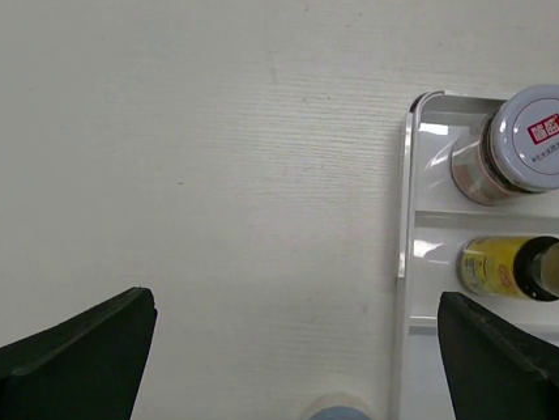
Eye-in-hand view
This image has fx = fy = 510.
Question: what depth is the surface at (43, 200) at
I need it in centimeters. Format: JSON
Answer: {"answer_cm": 41.4}

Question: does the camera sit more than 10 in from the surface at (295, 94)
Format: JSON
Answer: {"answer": true}

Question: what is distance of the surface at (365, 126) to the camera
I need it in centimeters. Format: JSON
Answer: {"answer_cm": 40.3}

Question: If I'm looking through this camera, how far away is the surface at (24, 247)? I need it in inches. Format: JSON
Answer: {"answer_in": 16.2}

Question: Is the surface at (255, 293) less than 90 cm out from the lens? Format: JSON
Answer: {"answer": true}

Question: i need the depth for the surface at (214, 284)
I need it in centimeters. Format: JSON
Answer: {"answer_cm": 39.7}

